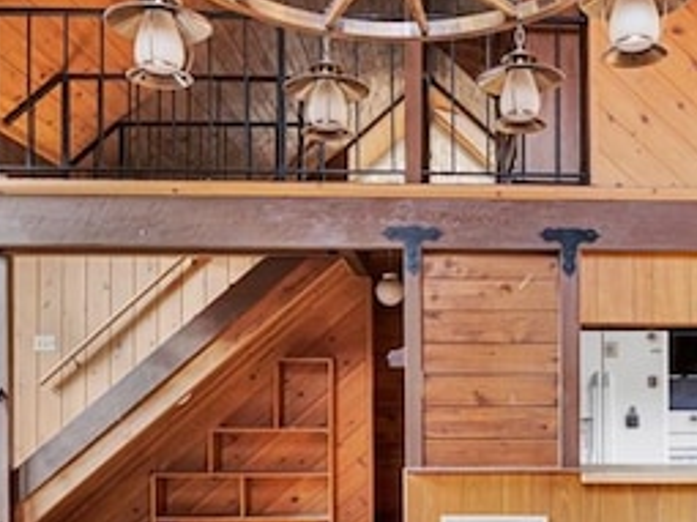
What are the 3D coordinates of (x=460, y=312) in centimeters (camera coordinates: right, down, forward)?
(60, 27, 476)

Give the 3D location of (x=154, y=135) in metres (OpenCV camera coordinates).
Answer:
(-1.37, -0.92, 7.25)

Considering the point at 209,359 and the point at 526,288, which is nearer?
the point at 526,288

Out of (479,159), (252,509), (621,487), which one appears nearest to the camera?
(621,487)

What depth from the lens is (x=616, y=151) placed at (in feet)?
15.4

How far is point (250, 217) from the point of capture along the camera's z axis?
193 inches

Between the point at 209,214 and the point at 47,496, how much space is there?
2.40m

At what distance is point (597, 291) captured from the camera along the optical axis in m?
4.77

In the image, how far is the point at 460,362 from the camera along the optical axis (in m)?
4.74

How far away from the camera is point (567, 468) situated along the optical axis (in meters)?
4.54

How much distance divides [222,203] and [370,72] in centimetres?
259

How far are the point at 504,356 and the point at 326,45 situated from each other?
1944 millimetres

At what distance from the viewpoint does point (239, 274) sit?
6.22m

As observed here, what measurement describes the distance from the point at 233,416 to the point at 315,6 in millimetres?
3230

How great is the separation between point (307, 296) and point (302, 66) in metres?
1.98

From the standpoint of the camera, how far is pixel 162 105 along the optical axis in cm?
727

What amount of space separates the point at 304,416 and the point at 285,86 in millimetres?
3566

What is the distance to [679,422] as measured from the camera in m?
6.07

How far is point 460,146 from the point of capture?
5.74 m

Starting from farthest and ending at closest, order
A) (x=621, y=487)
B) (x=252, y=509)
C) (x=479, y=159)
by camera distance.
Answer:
(x=252, y=509) > (x=479, y=159) > (x=621, y=487)

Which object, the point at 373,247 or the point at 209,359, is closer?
the point at 373,247

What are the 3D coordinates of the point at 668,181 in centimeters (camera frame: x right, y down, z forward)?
(169, -43, 461)

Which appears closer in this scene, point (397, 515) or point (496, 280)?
point (496, 280)
